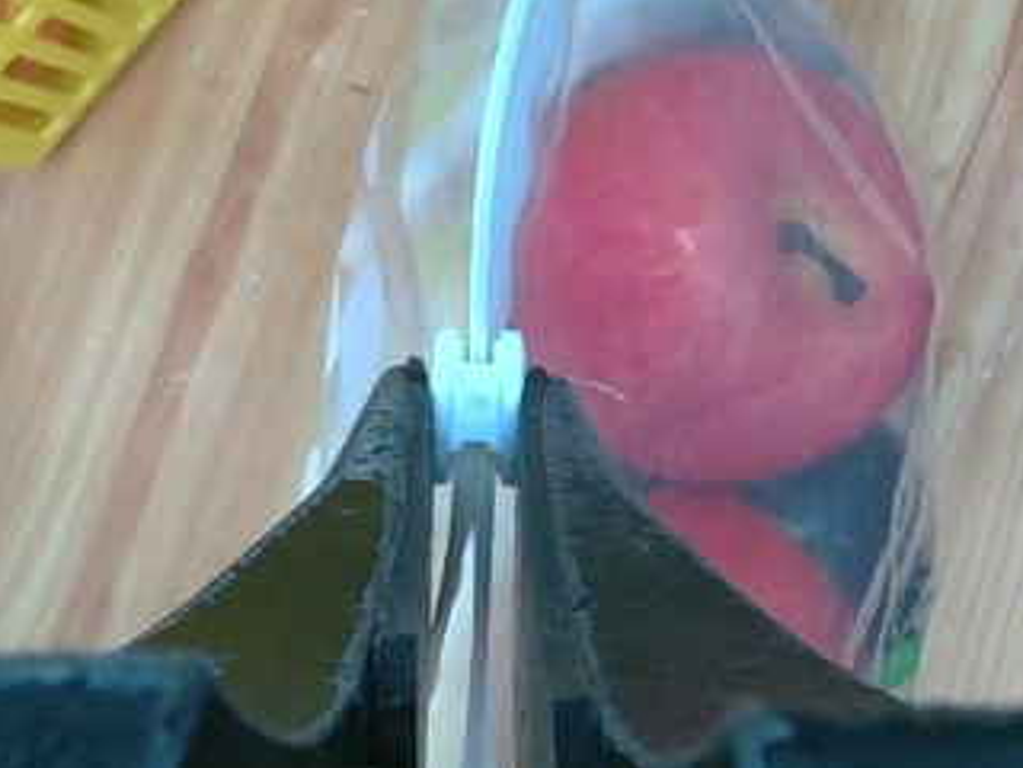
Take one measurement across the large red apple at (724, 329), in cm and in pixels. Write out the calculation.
True span ~ 6.6 cm
Edges: (724, 52), (724, 481)
Apparent span = 481 - 52 = 429 px
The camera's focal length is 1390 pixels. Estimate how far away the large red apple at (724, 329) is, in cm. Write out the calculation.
Distance from the camera = focal length * true span / apparent span = 1390 * 6.6 / 429 = 21.4 cm
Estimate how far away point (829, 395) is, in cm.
21.7
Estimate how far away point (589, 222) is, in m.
0.202
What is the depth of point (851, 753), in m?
0.033
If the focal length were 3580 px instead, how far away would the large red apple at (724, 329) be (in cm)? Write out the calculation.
Distance from the camera = focal length * true span / apparent span = 3580 * 6.6 / 429 = 55.1 cm
